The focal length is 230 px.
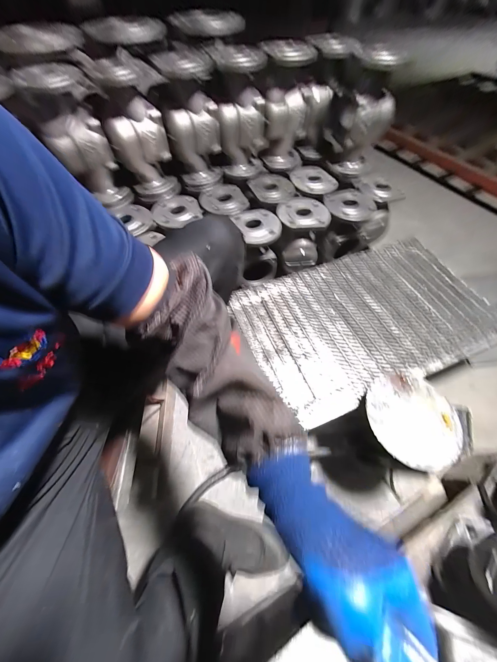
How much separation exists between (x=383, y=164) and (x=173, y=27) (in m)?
0.946

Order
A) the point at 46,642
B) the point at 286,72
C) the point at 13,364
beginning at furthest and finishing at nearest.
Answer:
1. the point at 286,72
2. the point at 46,642
3. the point at 13,364

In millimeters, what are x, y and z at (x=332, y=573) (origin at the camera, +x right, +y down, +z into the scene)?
(51, 147, 141)

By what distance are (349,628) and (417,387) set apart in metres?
0.446

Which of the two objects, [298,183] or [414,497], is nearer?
[414,497]

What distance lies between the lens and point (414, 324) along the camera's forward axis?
59.9 centimetres

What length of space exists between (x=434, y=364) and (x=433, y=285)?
0.826ft

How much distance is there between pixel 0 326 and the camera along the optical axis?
0.466 feet

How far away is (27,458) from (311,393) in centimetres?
45.1

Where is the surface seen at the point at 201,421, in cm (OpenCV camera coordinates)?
(-4.6, 8.9, 22.7)

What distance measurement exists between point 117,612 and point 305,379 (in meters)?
0.435

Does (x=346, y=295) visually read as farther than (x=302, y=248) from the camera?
No

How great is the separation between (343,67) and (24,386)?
95.3 centimetres

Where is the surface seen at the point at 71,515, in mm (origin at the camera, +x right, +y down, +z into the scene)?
(-214, 223, 281)

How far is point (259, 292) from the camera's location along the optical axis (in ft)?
2.134

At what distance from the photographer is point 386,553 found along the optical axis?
0.491ft

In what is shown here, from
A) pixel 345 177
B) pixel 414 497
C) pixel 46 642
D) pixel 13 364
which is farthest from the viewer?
pixel 345 177

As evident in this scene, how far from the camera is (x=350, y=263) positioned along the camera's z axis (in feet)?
2.325

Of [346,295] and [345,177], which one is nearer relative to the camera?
[346,295]

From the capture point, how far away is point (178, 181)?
80.6 cm

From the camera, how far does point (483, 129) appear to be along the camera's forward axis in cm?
119.5

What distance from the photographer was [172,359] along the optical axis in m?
0.231

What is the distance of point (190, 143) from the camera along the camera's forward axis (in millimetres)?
706
